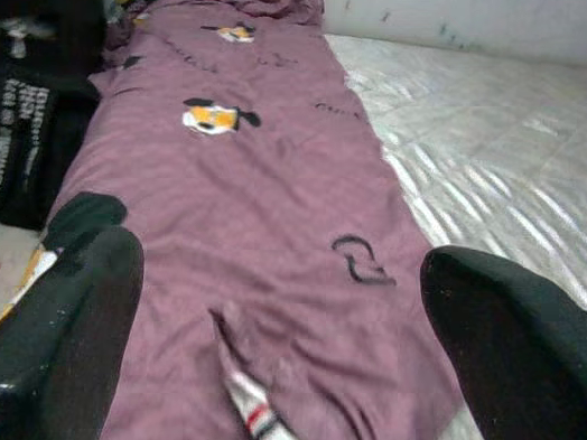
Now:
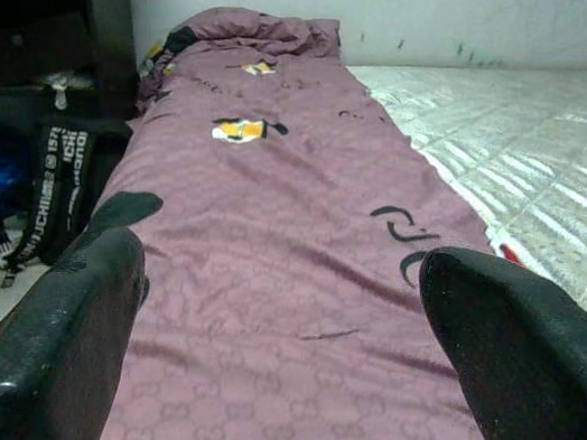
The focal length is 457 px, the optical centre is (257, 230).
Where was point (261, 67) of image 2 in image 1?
[239, 33]
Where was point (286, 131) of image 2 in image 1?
[259, 123]
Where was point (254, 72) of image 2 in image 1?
[231, 38]
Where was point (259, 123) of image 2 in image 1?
[232, 112]
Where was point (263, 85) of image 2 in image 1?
[240, 58]
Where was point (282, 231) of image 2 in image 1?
[246, 262]
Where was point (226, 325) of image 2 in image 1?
[184, 373]
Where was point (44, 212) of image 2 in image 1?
out of view
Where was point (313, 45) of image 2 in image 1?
[295, 9]
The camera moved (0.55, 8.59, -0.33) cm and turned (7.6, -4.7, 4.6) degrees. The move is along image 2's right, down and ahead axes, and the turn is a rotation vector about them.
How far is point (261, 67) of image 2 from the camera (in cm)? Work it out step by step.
In image 1: (239, 33)
Lens distortion: small
With the camera's turn undone = (239, 33) rotated by (-7.6, 4.7, -4.6) degrees = (264, 102)
Parallax in y = 102 - 67 = 35 px
Pixels from centre = 102 - 230 = -128 px
Depth = (focal length * move down - pixels from centre * move ahead) / parallax = (457 * 8.59 - (-128) * (-0.33)) / 35 = (3925.63 - 42.24) / 35 = 3883.39 / 35 = 111.0 cm
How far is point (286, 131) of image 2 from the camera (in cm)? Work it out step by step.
In image 1: (259, 123)
Lens distortion: small
With the camera's turn undone = (259, 123) rotated by (-7.6, 4.7, -4.6) degrees = (290, 184)
Parallax in y = 184 - 131 = 53 px
Pixels from centre = 184 - 230 = -46 px
Depth = (focal length * move down - pixels from centre * move ahead) / parallax = (457 * 8.59 - (-46) * (-0.33)) / 53 = (3925.63 - 15.18) / 53 = 3910.45 / 53 = 73.8 cm
